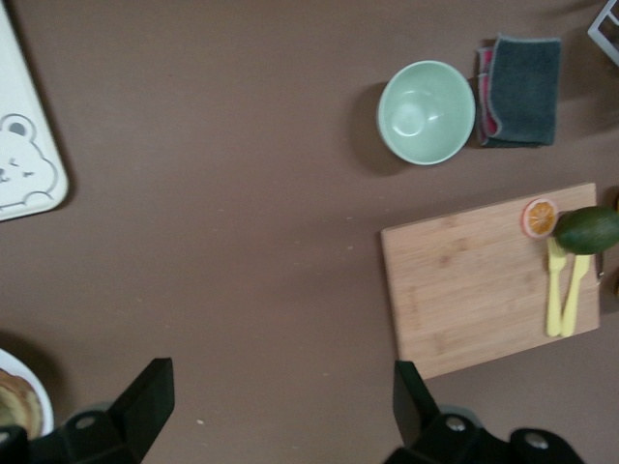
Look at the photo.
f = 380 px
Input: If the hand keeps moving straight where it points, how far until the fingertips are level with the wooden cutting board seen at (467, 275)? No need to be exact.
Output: 37 cm.
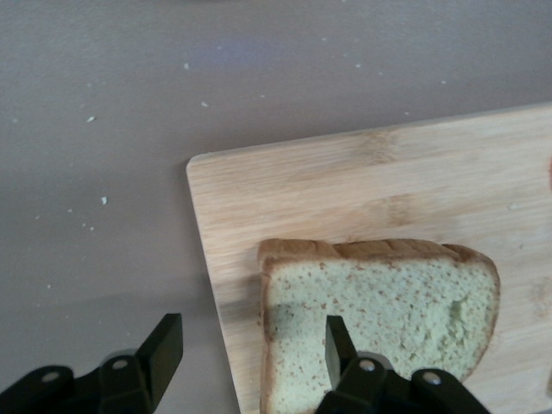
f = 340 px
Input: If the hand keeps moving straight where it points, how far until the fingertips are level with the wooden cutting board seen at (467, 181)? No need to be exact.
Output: 3 cm.
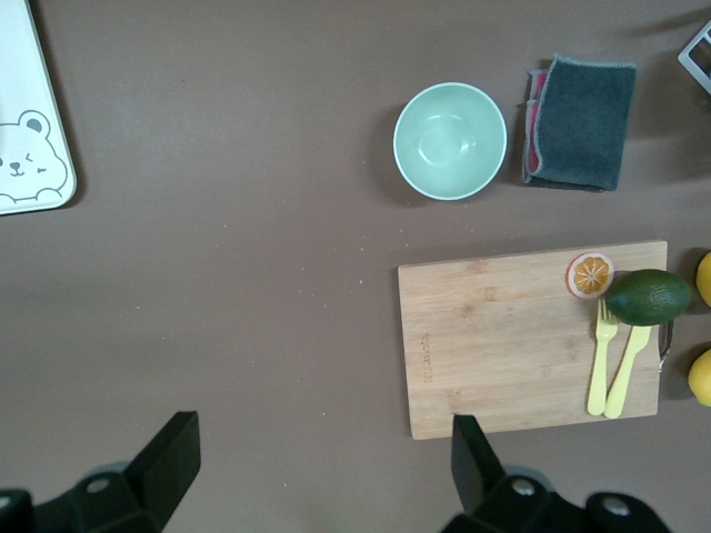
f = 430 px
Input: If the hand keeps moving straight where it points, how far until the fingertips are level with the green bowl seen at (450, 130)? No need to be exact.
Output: 34 cm.
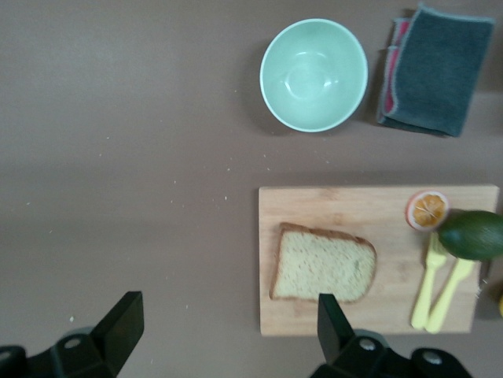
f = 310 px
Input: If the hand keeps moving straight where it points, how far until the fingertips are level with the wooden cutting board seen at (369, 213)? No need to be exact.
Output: 26 cm.
